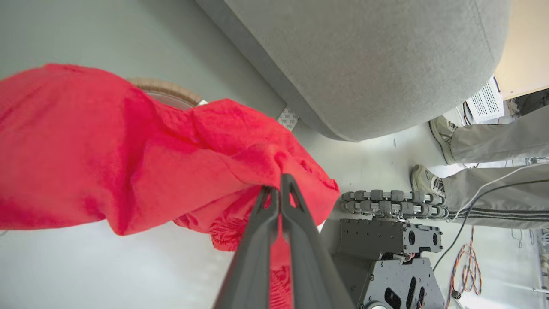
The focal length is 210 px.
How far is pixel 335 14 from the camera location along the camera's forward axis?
22.2cm

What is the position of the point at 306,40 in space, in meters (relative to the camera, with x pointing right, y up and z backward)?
(0.038, 0.153, -0.253)

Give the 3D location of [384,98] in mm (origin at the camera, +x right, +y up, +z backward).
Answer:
(144, 88, -273)

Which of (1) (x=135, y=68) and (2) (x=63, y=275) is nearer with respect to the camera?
(2) (x=63, y=275)

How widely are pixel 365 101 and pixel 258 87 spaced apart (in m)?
0.194

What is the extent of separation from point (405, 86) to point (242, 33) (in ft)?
0.743

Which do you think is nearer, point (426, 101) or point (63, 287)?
point (63, 287)

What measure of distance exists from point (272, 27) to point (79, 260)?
0.352 m

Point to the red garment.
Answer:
(128, 146)

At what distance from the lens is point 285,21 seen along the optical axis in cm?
24.6

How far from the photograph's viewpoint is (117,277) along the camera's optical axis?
0.233 m

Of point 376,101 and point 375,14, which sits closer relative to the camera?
point 375,14

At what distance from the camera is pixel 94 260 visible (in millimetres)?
223

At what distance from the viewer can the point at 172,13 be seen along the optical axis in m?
0.322

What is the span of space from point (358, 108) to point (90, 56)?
1.220 ft

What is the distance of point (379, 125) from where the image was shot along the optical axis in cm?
31.3

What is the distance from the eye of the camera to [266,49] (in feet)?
0.941

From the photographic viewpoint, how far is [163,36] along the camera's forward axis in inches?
12.42
